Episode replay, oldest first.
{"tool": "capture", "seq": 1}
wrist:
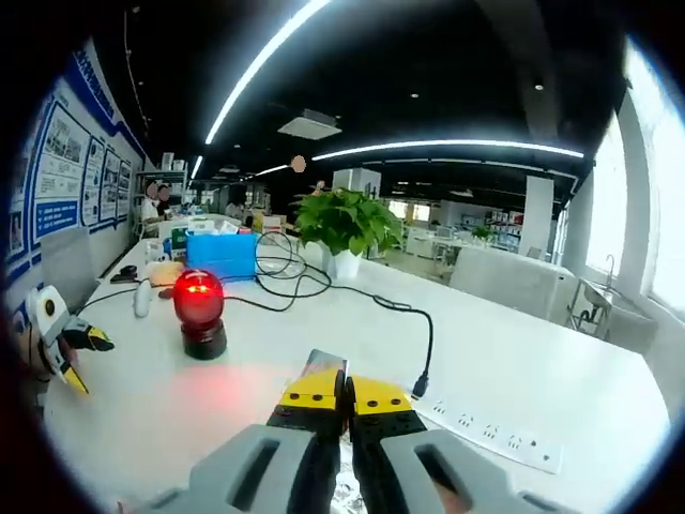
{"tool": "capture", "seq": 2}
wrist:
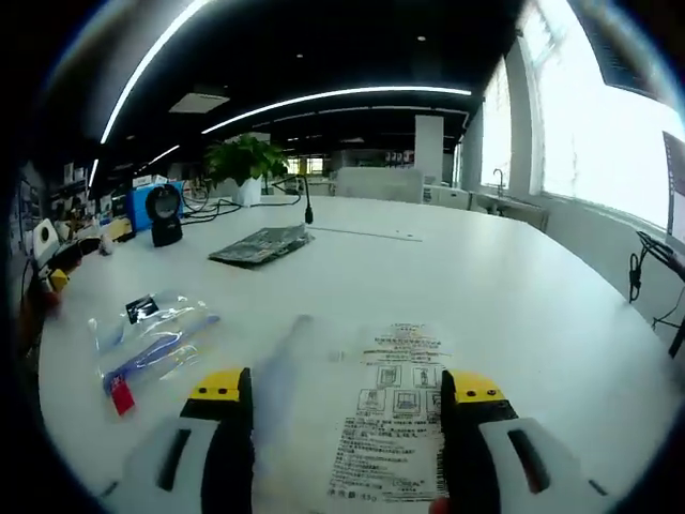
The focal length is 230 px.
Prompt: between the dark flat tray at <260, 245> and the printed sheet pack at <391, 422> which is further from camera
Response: The dark flat tray.

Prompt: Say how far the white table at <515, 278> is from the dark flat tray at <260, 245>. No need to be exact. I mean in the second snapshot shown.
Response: 0.4m.

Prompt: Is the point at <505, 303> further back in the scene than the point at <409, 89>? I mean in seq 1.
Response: No.

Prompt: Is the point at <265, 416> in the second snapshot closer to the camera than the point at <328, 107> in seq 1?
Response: Yes.

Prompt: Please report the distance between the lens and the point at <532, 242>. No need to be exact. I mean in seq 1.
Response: 3.6m.

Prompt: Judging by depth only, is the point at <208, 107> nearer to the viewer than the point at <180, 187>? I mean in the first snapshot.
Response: Yes.

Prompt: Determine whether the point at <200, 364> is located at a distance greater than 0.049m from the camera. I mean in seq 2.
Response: Yes.

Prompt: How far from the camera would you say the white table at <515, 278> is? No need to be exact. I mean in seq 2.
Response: 0.3m.

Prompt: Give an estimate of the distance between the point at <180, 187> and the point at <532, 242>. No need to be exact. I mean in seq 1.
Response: 7.6m.

